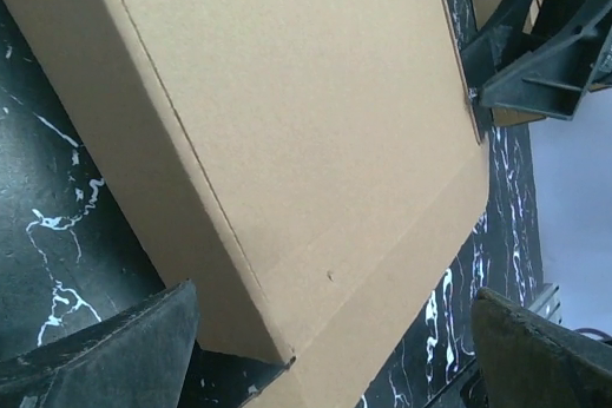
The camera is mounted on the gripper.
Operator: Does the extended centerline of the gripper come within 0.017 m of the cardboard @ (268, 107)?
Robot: nope
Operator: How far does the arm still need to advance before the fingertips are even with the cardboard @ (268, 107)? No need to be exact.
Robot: Around 3 in forward.
